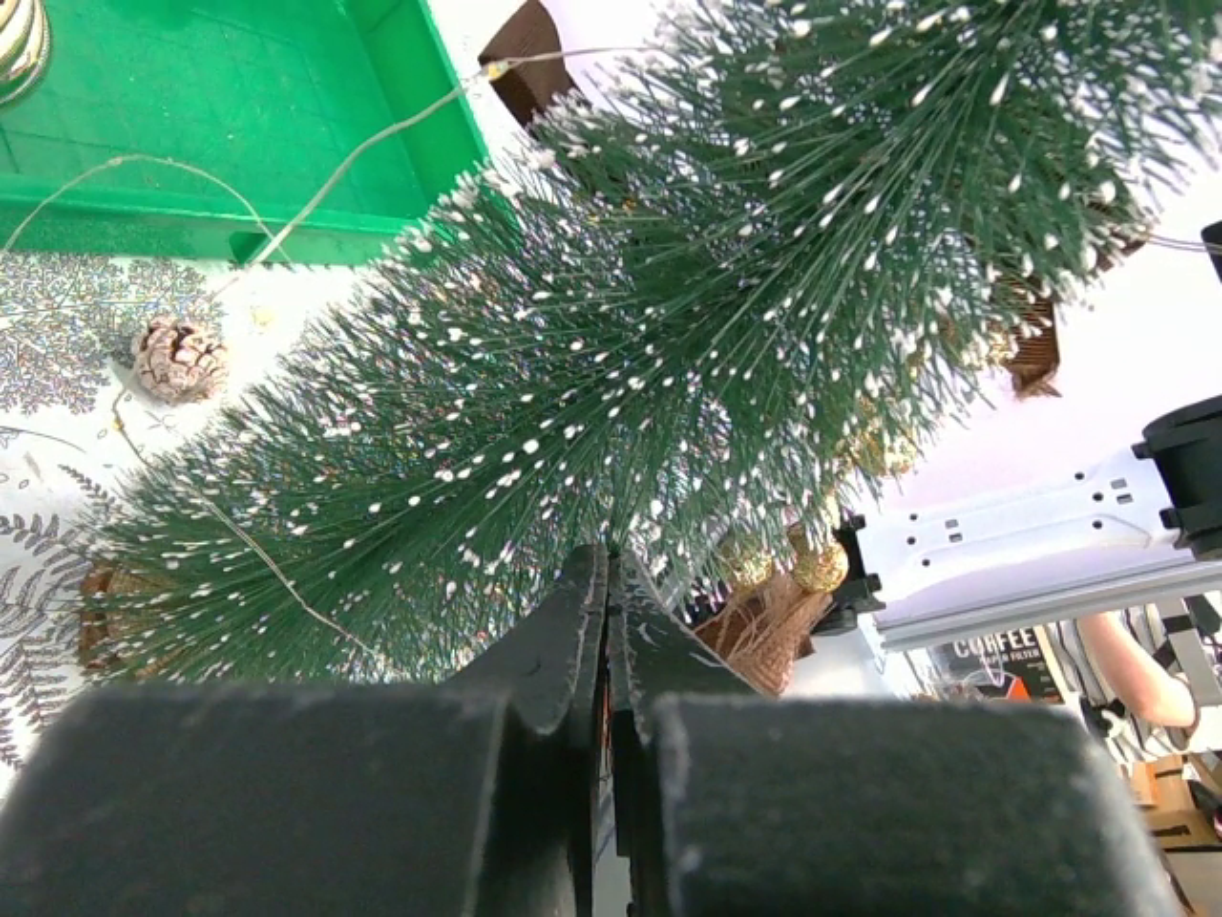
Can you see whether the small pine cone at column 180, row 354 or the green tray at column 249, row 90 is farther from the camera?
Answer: the green tray
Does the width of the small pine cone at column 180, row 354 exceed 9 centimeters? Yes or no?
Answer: no
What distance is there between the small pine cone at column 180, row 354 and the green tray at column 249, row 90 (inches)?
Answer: about 7.7 inches
